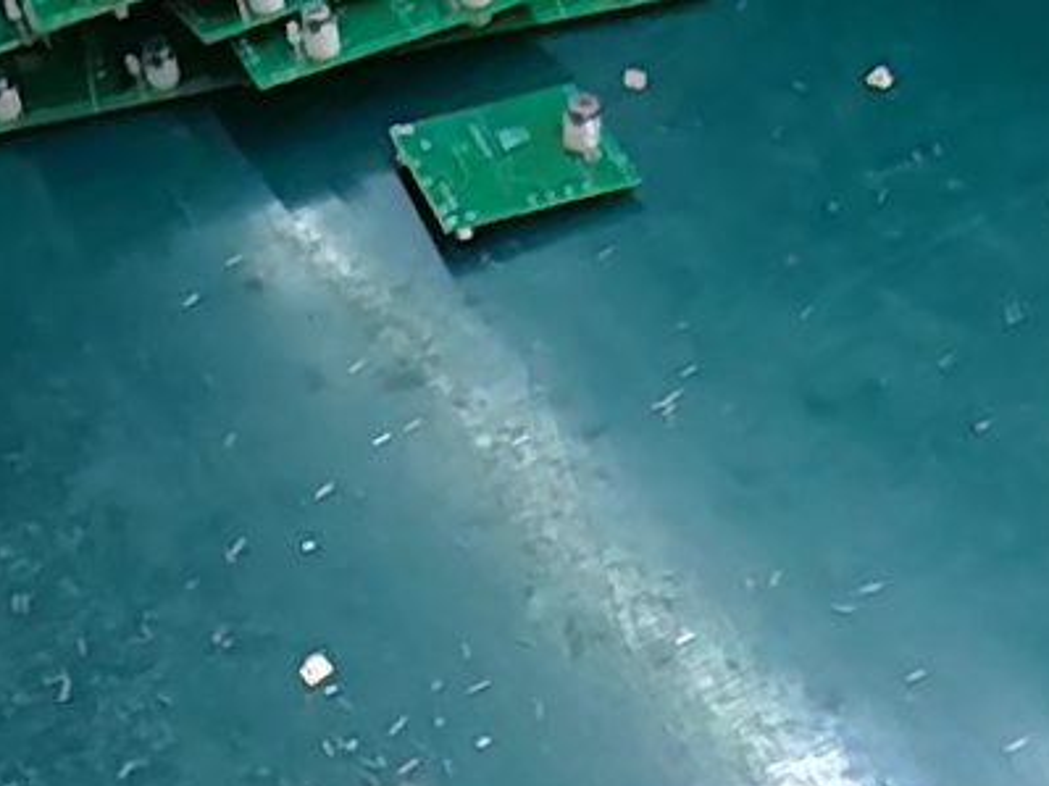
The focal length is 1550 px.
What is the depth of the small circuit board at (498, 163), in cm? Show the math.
Edge pixels: (418, 191), (609, 131)
Actual span: about 5.3 cm
Apparent span = sqrt((609 - 418)^2 + (191 - 131)^2) = 200 px
Depth = focal length * actual span / apparent span = 1550 * 5.3 / 200 = 41.1 cm
